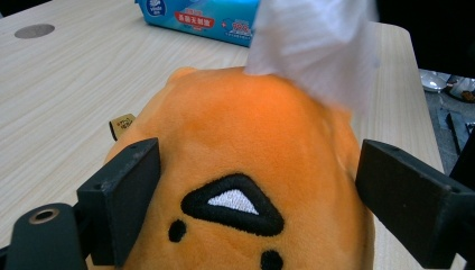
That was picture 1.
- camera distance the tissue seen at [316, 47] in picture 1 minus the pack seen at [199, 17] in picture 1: -8.9 inches
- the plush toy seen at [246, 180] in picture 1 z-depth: 3.1 inches
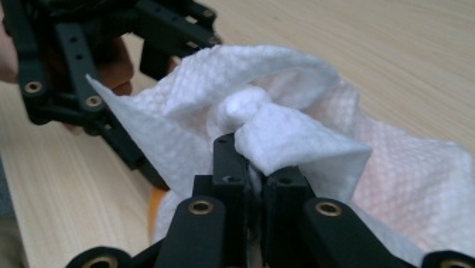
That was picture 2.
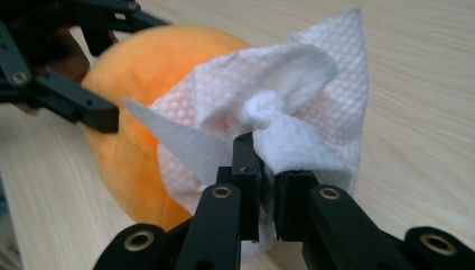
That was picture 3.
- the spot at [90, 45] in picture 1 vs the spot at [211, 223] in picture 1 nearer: the spot at [211, 223] in picture 1
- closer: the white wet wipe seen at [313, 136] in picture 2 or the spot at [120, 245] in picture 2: the white wet wipe seen at [313, 136] in picture 2
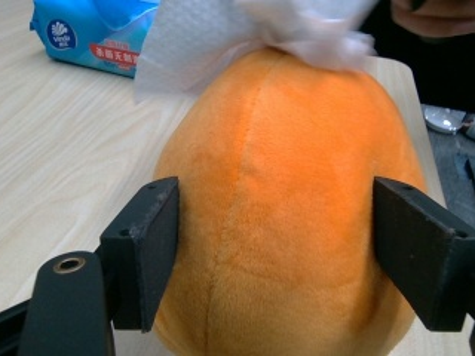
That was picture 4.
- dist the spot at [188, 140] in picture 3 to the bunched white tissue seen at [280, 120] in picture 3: 1.4 inches
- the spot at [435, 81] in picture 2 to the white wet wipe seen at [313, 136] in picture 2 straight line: 11.3 inches
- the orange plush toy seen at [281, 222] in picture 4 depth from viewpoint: 3.1 inches
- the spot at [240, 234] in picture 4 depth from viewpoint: 3.1 inches
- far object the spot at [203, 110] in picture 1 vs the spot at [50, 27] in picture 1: the spot at [50, 27] in picture 1
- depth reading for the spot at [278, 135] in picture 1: 3.3 inches
